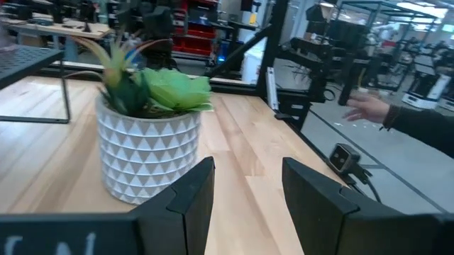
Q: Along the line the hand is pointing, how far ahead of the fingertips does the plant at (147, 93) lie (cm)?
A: It's 15.1 cm.
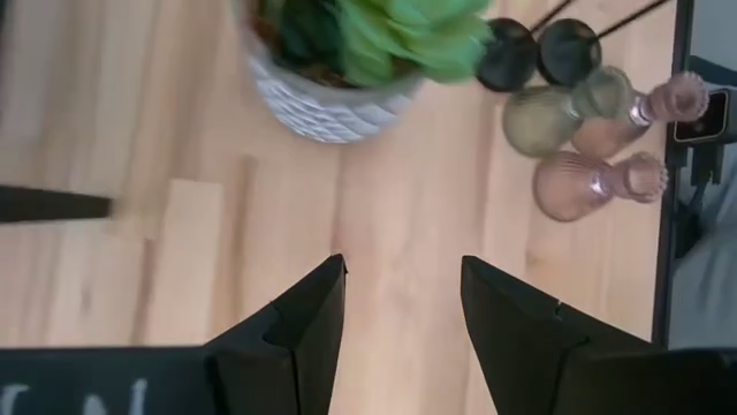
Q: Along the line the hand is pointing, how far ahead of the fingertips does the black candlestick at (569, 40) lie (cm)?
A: It's 29.3 cm.
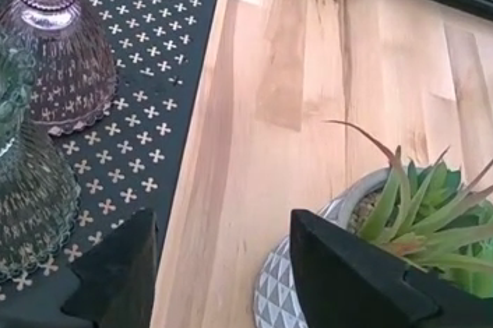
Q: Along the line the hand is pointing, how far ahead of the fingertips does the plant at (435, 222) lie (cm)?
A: It's 8.3 cm.
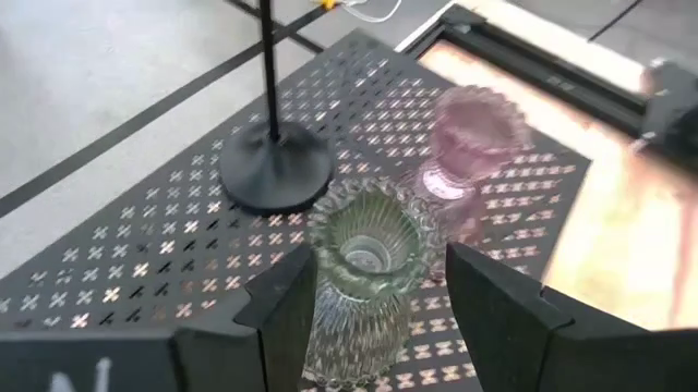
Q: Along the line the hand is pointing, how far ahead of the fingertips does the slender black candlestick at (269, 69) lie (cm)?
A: It's 6.9 cm.
